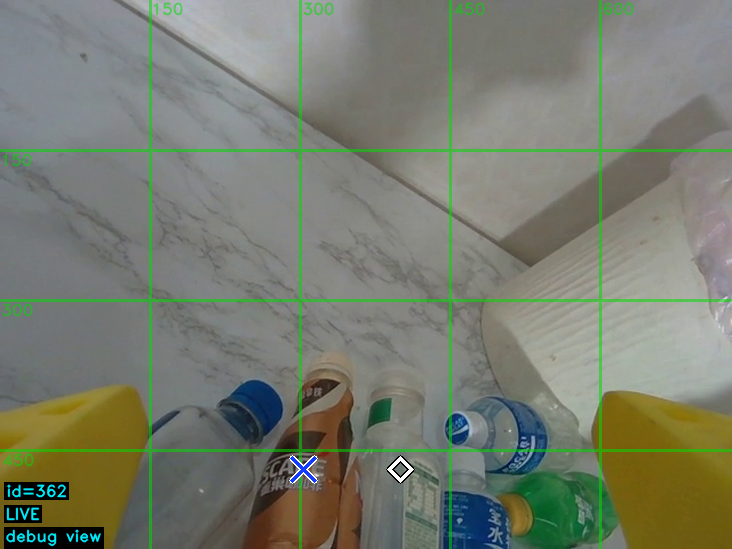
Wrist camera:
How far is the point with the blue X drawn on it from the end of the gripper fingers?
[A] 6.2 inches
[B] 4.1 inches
A

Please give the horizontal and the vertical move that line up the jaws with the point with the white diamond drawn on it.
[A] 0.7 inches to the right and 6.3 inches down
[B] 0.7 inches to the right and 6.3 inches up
A

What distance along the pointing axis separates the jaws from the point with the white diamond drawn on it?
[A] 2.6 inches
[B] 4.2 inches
B

